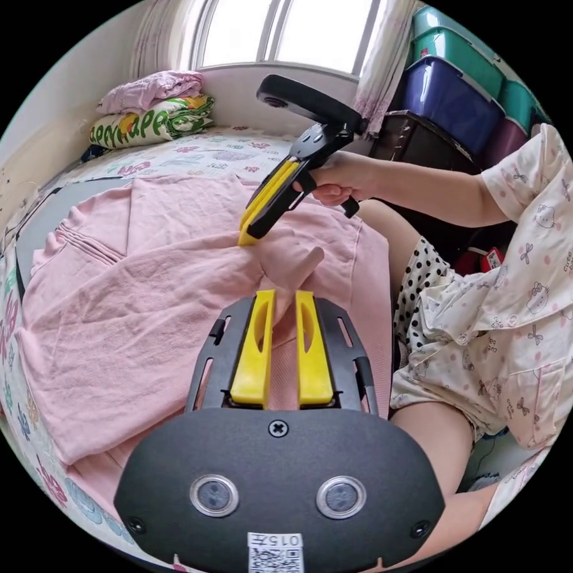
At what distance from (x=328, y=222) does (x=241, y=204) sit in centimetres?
19.9

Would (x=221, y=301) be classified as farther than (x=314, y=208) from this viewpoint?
No

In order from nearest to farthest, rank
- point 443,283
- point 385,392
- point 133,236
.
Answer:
point 385,392 → point 133,236 → point 443,283

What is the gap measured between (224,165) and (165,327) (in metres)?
0.646

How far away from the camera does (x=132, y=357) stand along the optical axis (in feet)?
0.549

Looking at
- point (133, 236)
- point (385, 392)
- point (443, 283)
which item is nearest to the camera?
point (385, 392)

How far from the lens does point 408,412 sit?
28.7cm

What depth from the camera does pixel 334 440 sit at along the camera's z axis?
4.2 centimetres

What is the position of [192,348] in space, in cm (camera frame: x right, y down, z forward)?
(-11.6, 7.6, 19.4)

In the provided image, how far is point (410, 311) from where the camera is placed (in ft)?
1.456

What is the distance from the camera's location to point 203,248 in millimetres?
281

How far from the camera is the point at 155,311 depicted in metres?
0.207

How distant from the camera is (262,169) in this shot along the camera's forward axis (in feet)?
1.928

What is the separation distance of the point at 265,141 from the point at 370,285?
120.4 centimetres

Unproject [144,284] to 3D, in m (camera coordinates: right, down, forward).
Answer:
(-0.218, -0.004, 0.223)

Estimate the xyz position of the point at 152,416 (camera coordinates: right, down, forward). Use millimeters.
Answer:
(-155, 150, 137)

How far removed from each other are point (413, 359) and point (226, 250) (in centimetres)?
46.4

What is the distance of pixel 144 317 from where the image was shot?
19.9cm

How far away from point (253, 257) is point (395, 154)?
88.9cm

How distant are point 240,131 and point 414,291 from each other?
5.375 feet

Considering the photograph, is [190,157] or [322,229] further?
[190,157]

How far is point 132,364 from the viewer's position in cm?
16.3
